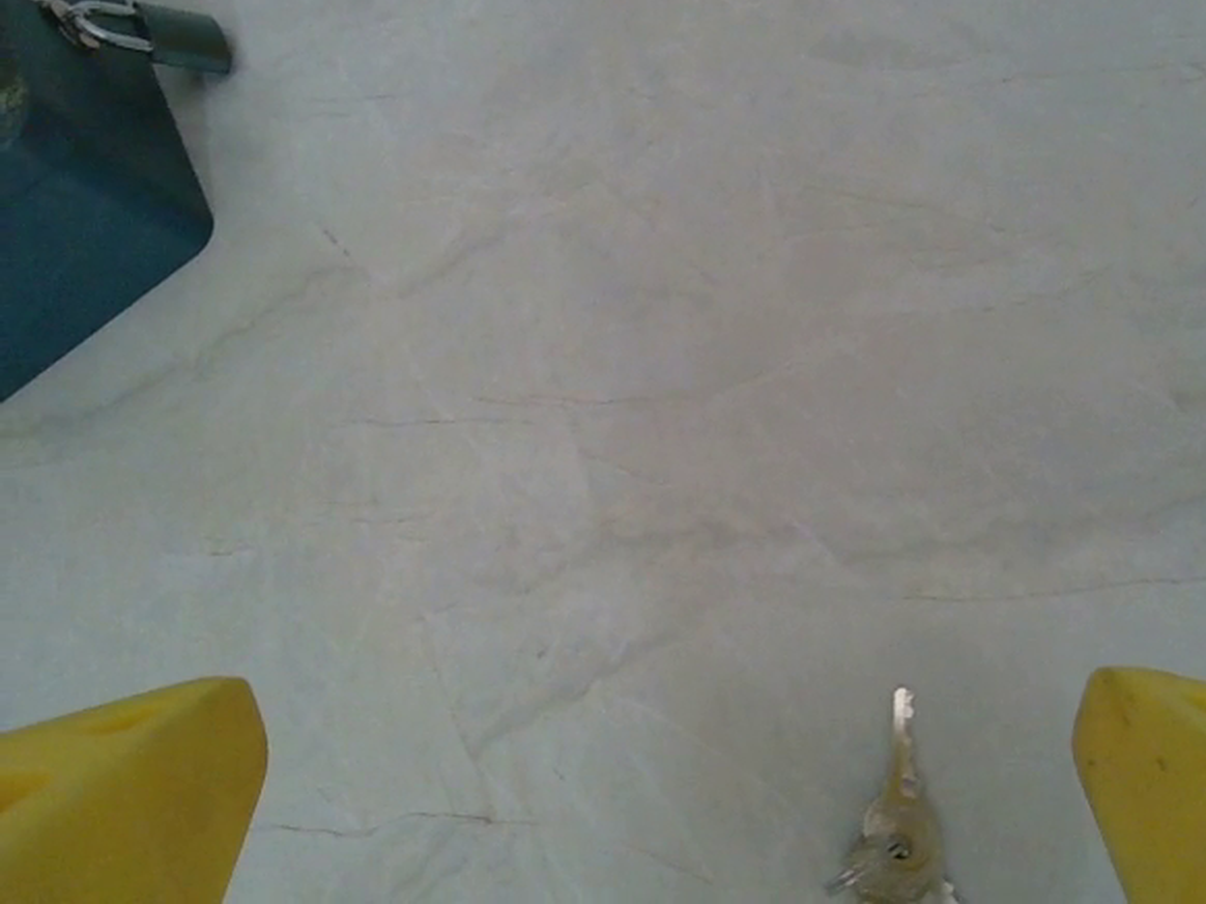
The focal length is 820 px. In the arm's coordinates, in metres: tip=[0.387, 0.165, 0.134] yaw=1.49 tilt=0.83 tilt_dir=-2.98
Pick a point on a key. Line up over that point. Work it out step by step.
Key: at (896, 791)
Where the gripper would land: (793, 706)
Gap right in the image ≈ 0.023 m
Gap up in the image ≈ -0.019 m
Image right, in the arm's axes = (cos(yaw), sin(yaw)) = (cos(1.49), sin(1.49)) = (0.081, 0.997)
Image up, in the arm's axes = (-sin(yaw), cos(yaw)) = (-0.997, 0.081)
Move = gap right × image right + gap up × image up = 0.023 × (0.081, 0.997) + (-0.019) × (-0.997, 0.081) = (0.021, 0.021) m
New position = tip + move = (0.387, 0.165) + (0.021, 0.021) = (0.408, 0.186) m
Length of the move = √(0.021² + 0.021²) = 0.030 m
Lined up to begin with (within 0.02 m)? 0.030 ≥ 0.02, so no
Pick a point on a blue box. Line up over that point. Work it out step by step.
Blue box: at (83, 200)
Where the gripper would land: (793, 706)
Gap right in the image ≈ -0.218 m
Gap up in the image ≈ 0.160 m
Image right, in the arm's axes = (cos(yaw), sin(yaw)) = (cos(1.49), sin(1.49)) = (0.081, 0.997)
Image up, in the arm's axes = (-sin(yaw), cos(yaw)) = (-0.997, 0.081)
Move = gap right × image right + gap up × image up = -0.218 × (0.081, 0.997) + 0.160 × (-0.997, 0.081) = (-0.177, -0.204) m
New position = tip + move = (0.387, 0.165) + (-0.177, -0.204) = (0.210, -0.039) m
Length of the move = √((-0.177)² + (-0.204)²) = 0.270 m
Lined up to begin with (within 0.02 m)? 0.270 ≥ 0.02, so no
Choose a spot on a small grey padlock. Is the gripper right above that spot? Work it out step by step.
Small grey padlock: at (183, 38)
Where the gripper would land: (793, 706)
Gap right in the image ≈ -0.220 m
Gap up in the image ≈ 0.249 m
Image right, in the arm's axes = (cos(yaw), sin(yaw)) = (cos(1.49), sin(1.49)) = (0.081, 0.997)
Image up, in the arm's axes = (-sin(yaw), cos(yaw)) = (-0.997, 0.081)
Move = gap right × image right + gap up × image up = -0.220 × (0.081, 0.997) + 0.249 × (-0.997, 0.081) = (-0.266, -0.199) m
New position = tip + move = (0.387, 0.165) + (-0.266, -0.199) = (0.121, -0.034) m
Length of the move = √((-0.266)² + (-0.199)²) = 0.332 m
Lined up (within 0.02 m)? 0.332 ≥ 0.02, so no
